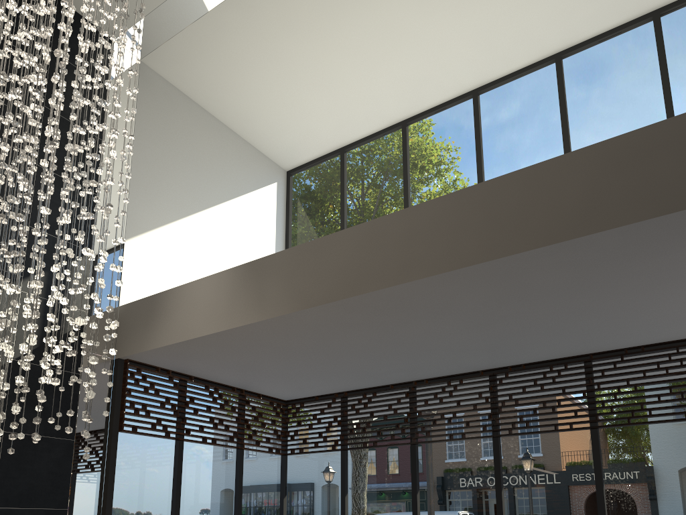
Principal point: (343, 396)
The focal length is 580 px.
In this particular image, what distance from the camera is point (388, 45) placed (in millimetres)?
5672

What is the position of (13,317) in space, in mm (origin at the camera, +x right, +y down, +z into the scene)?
(-1889, -451, 3308)

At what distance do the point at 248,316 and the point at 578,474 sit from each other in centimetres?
308

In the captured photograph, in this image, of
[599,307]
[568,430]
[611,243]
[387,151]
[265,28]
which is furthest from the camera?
[387,151]

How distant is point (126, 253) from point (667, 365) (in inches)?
191

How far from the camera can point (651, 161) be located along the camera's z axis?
9.34 ft

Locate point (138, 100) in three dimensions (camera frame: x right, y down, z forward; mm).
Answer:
(-2038, -2946, 5753)

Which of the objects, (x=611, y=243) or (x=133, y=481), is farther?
(x=133, y=481)

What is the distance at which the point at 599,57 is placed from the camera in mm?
5527

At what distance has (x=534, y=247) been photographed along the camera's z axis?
3114mm

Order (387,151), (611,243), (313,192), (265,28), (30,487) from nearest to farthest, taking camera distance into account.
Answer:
(611,243), (30,487), (265,28), (387,151), (313,192)

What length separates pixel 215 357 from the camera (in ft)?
16.8

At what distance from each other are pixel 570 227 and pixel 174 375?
3.91m

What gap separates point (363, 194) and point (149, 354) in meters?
3.38

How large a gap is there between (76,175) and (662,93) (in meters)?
4.94

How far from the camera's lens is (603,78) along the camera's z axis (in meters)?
5.47

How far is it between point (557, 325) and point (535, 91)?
3.00 m

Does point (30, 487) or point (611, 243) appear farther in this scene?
point (30, 487)

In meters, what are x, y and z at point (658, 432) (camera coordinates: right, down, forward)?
(2.56, 0.30, 4.69)

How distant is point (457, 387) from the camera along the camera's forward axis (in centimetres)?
576

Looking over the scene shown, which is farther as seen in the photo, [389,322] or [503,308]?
[389,322]

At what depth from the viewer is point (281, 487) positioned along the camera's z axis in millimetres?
6784

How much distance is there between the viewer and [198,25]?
543 cm
